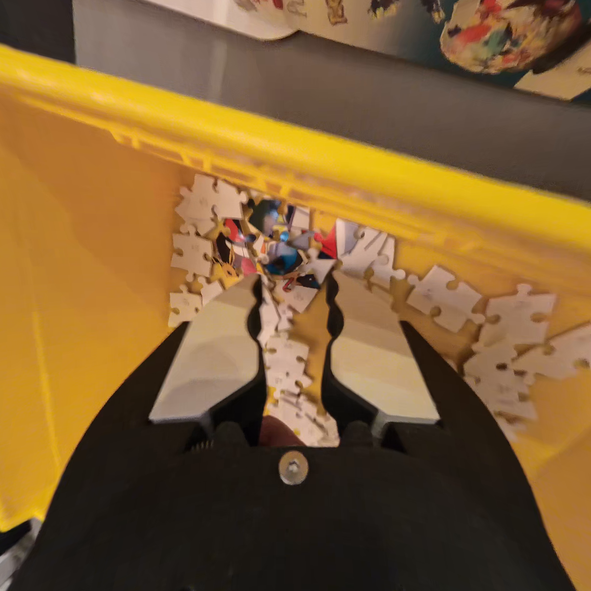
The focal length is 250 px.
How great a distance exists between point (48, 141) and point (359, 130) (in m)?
0.128

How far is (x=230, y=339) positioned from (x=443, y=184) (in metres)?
0.072

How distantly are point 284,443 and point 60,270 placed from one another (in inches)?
5.01

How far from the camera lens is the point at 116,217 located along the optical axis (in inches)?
5.00

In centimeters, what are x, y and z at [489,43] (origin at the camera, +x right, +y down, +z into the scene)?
(6.5, -8.4, 8.3)

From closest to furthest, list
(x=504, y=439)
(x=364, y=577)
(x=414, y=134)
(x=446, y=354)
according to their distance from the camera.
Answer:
1. (x=364, y=577)
2. (x=504, y=439)
3. (x=414, y=134)
4. (x=446, y=354)

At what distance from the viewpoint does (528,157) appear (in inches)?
4.23

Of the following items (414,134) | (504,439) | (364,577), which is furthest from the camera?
(414,134)

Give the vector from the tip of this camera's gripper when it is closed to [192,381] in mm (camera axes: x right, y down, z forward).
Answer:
(-29, 35, -72)

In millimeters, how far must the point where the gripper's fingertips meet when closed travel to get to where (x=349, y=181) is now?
105

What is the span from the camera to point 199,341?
0.083 m

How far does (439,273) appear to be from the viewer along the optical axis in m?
0.126

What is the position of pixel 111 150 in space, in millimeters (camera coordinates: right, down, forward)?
(-83, -65, 112)

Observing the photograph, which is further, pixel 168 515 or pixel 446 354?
pixel 446 354

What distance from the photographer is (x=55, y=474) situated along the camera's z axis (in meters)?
0.150

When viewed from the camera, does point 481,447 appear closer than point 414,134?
Yes

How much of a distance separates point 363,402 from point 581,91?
0.137 meters

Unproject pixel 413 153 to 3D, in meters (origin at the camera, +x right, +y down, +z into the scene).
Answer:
(0.056, -0.068, 0.118)

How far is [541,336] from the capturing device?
12.3 centimetres

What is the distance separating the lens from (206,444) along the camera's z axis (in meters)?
0.065

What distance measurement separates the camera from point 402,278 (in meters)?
0.131

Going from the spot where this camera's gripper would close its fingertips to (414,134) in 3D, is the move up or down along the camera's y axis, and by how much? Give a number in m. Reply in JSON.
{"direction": "up", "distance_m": 0.064}

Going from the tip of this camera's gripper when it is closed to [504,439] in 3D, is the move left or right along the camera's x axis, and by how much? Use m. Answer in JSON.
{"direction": "right", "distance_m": 0.048}

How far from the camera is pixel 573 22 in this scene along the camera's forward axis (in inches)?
2.70

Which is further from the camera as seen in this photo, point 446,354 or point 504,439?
point 446,354

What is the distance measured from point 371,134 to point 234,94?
7.4 cm

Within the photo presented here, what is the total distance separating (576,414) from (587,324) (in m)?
0.054
